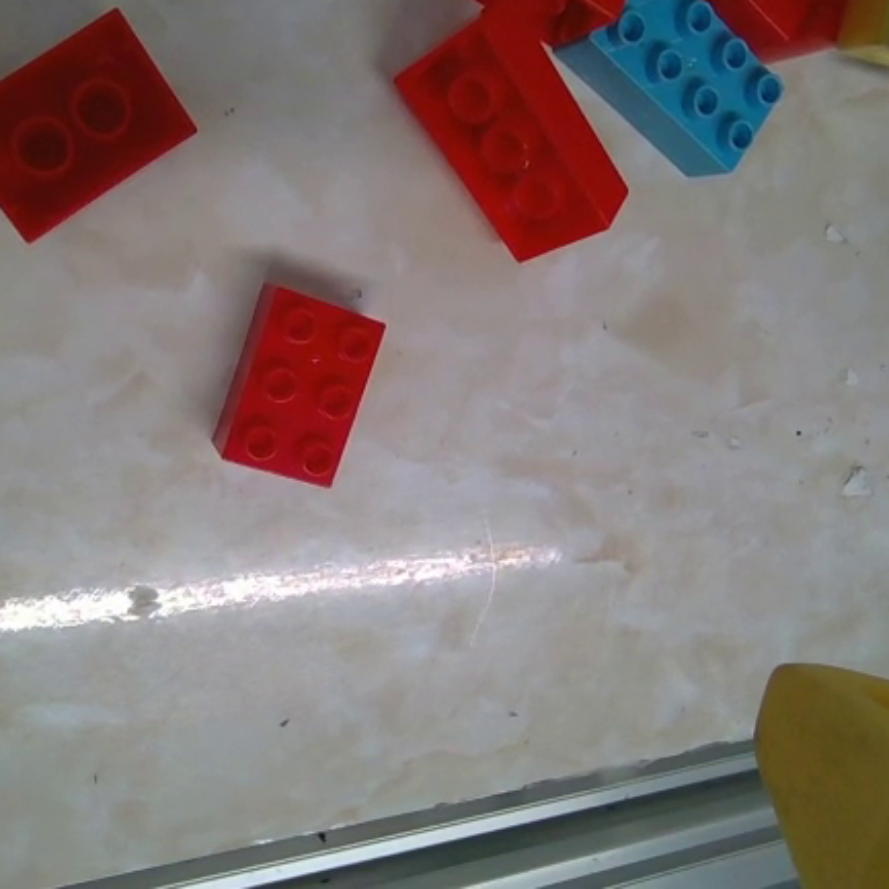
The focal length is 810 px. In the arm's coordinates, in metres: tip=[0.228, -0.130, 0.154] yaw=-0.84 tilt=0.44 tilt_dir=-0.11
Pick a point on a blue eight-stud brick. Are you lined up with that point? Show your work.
Blue eight-stud brick: pixel (670, 64)
Going straight down, the gripper lands at: (186, 445)
Gap right in the picture: about 0.135 m
Gap up in the picture: about 0.109 m
Picture right, in the arm's axes = (cos(yaw), sin(yaw)) = (cos(-0.84), sin(-0.84)) = (0.667, -0.745)
Picture up, in the arm's axes = (-sin(yaw), cos(yaw)) = (0.745, 0.667)
Move = gap right * picture right + gap up * picture up = 0.135 * (0.667, -0.745) + 0.109 * (0.745, 0.667) = (0.171, -0.028) m
New position = tip + move = (0.228, -0.130) + (0.171, -0.028) = (0.399, -0.158) m
Distance to move = sqrt(0.171^2 + (-0.028)^2) = 0.173 m
Lined up (within 0.02 m)? 0.173 >= 0.02, so no
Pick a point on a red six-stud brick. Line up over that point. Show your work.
Red six-stud brick: pixel (300, 382)
Going straight down, the gripper lands at: (186, 445)
Gap right in the picture: about 0.027 m
Gap up in the picture: about 0.020 m
Picture right, in the arm's axes = (cos(yaw), sin(yaw)) = (cos(-0.84), sin(-0.84)) = (0.667, -0.745)
Picture up, in the arm's axes = (-sin(yaw), cos(yaw)) = (0.745, 0.667)
Move = gap right * picture right + gap up * picture up = 0.027 * (0.667, -0.745) + 0.020 * (0.745, 0.667) = (0.033, -0.007) m
New position = tip + move = (0.228, -0.130) + (0.033, -0.007) = (0.261, -0.137) m
Distance to move = sqrt(0.033^2 + (-0.007)^2) = 0.034 m
Already lined up (within 0.02 m)? 0.034 >= 0.02, so no
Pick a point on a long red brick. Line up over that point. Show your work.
Long red brick: pixel (510, 130)
Going straight down, the gripper lands at: (186, 445)
Gap right in the picture: about 0.082 m
Gap up in the picture: about 0.086 m
Picture right, in the arm's axes = (cos(yaw), sin(yaw)) = (cos(-0.84), sin(-0.84)) = (0.667, -0.745)
Picture up, in the arm's axes = (-sin(yaw), cos(yaw)) = (0.745, 0.667)
Move = gap right * picture right + gap up * picture up = 0.082 * (0.667, -0.745) + 0.086 * (0.745, 0.667) = (0.119, -0.004) m
New position = tip + move = (0.228, -0.130) + (0.119, -0.004) = (0.347, -0.134) m
Distance to move = sqrt(0.119^2 + (-0.004)^2) = 0.119 m
Already lined up (within 0.02 m)? 0.119 >= 0.02, so no
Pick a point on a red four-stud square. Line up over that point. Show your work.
Red four-stud square: pixel (64, 122)
Going straight down, the gripper lands at: (186, 445)
Gap right in the picture: about -0.029 m
Gap up in the picture: about 0.082 m
Picture right, in the arm's axes = (cos(yaw), sin(yaw)) = (cos(-0.84), sin(-0.84)) = (0.667, -0.745)
Picture up, in the arm's axes = (-sin(yaw), cos(yaw)) = (0.745, 0.667)
Move = gap right * picture right + gap up * picture up = -0.029 * (0.667, -0.745) + 0.082 * (0.745, 0.667) = (0.042, 0.076) m
New position = tip + move = (0.228, -0.130) + (0.042, 0.076) = (0.270, -0.054) m
Distance to move = sqrt(0.042^2 + 0.076^2) = 0.087 m
Already lined up (within 0.02 m)? 0.087 >= 0.02, so no
